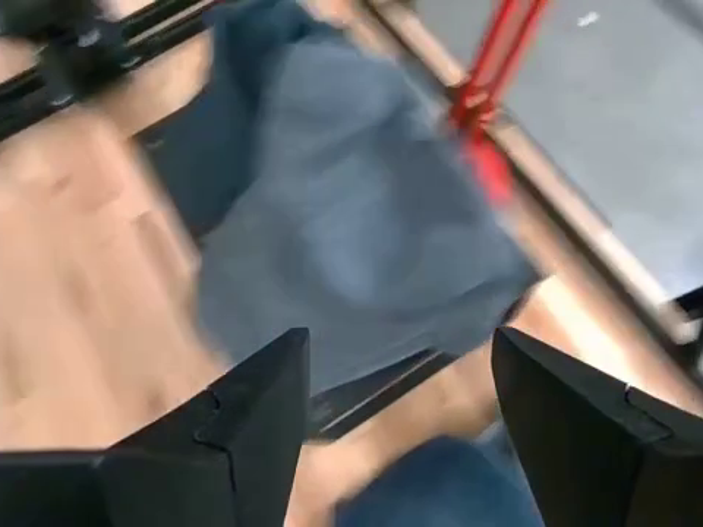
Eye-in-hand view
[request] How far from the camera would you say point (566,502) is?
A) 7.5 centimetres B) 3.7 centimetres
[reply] A
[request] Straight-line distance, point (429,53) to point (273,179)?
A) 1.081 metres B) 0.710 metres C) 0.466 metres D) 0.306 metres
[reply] C
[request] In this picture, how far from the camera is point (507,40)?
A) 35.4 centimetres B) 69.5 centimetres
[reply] A
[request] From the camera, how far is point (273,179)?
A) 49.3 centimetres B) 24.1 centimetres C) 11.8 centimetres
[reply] B
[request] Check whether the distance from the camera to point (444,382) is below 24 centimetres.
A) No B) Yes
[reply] A
